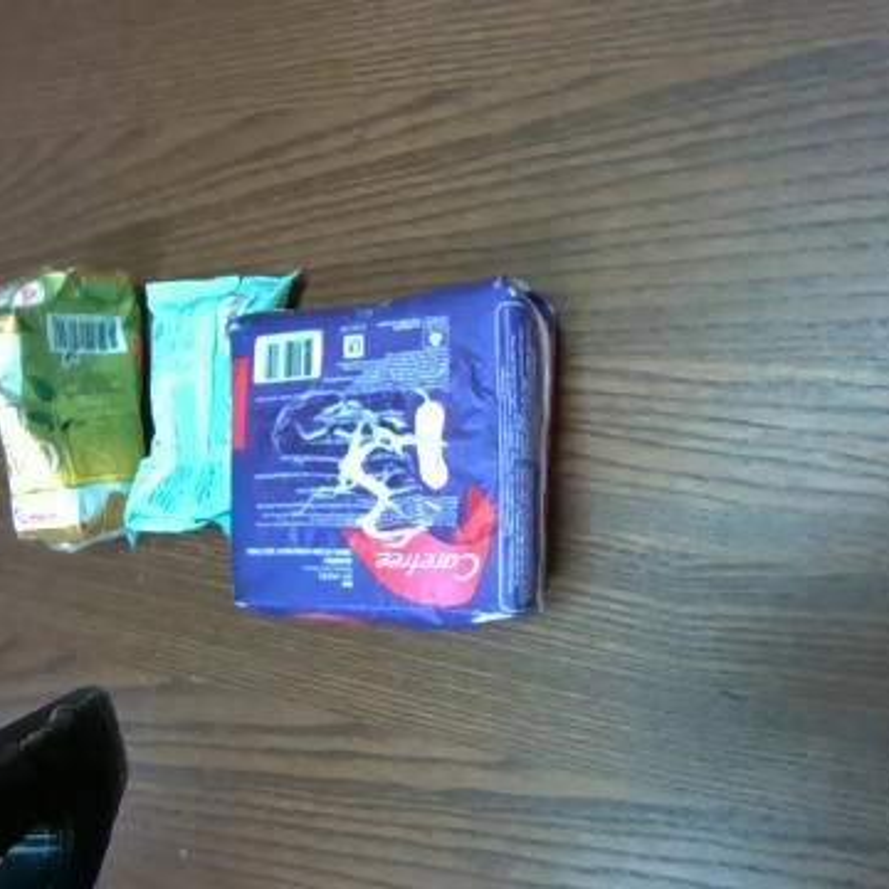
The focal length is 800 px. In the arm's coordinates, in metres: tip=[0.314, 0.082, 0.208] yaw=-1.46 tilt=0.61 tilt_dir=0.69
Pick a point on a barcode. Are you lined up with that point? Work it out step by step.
Barcode: pixel (85, 334)
Going straight down, the gripper lands at: (718, 572)
Offset right in the image ≈ -0.261 m
Offset up in the image ≈ 0.098 m
Image right, in the arm's axes = (cos(yaw), sin(yaw)) = (cos(-1.46), sin(-1.46)) = (0.111, -0.994)
Image up, in the arm's axes = (-sin(yaw), cos(yaw)) = (0.994, 0.111)
Move = offset right · image right + offset up · image up = -0.261 · (0.111, -0.994) + 0.098 · (0.994, 0.111) = (0.068, 0.270) m
Target = tip + move = (0.314, 0.082) + (0.068, 0.270) = (0.382, 0.352) m
Length of the move = √(0.068² + 0.270²) = 0.278 m
Lined up (within 0.02 m)? 0.278 ≥ 0.02, so no
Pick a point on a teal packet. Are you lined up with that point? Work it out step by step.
Teal packet: pixel (179, 497)
Going straight down, the gripper lands at: (718, 572)
Offset right in the image ≈ -0.233 m
Offset up in the image ≈ 0.027 m
Image right, in the arm's axes = (cos(yaw), sin(yaw)) = (cos(-1.46), sin(-1.46)) = (0.111, -0.994)
Image up, in the arm's axes = (-sin(yaw), cos(yaw)) = (0.994, 0.111)
Move = offset right · image right + offset up · image up = -0.233 · (0.111, -0.994) + 0.027 · (0.994, 0.111) = (0.001, 0.235) m
Target = tip + move = (0.314, 0.082) + (0.001, 0.235) = (0.315, 0.317) m
Length of the move = √(0.001² + 0.235²) = 0.235 m
Lined up (within 0.02 m)? 0.235 ≥ 0.02, so no
